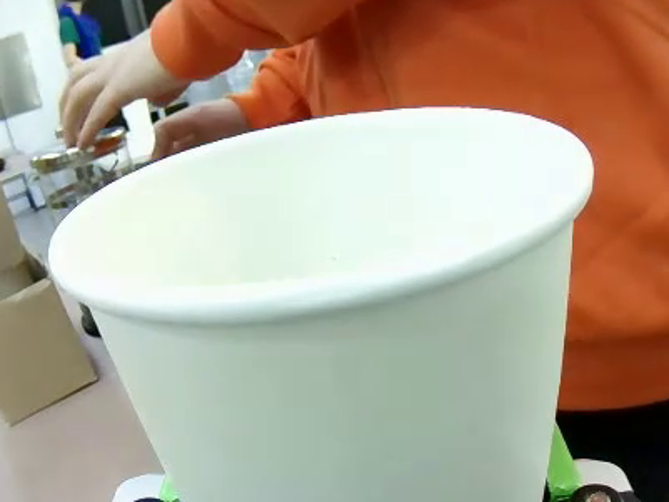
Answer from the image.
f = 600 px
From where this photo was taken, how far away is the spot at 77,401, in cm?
41.9cm
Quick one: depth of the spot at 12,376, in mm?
401mm
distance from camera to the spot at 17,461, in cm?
35.8cm
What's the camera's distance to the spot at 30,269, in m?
0.483m
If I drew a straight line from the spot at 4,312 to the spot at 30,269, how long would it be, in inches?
4.1in
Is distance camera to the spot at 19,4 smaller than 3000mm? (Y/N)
N
